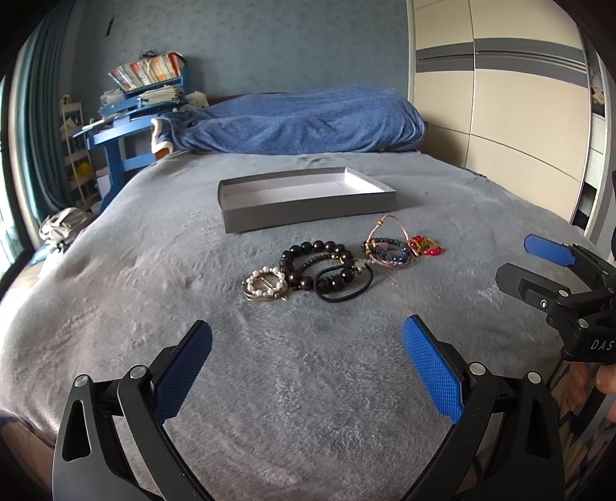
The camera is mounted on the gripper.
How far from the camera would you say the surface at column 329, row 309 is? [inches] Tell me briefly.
It's roughly 8.2 in from the lens.
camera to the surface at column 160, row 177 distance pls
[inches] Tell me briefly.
It's about 24.4 in away.
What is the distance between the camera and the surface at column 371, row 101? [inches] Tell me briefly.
About 40.7 in.
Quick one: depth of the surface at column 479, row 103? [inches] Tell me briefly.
The surface at column 479, row 103 sits about 40.4 in away.
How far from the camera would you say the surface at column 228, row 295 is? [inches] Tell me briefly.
Around 8.8 in.
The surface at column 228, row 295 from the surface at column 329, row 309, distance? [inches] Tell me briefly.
Approximately 3.9 in.
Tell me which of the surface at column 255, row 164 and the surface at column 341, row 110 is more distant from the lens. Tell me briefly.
My answer is the surface at column 341, row 110.
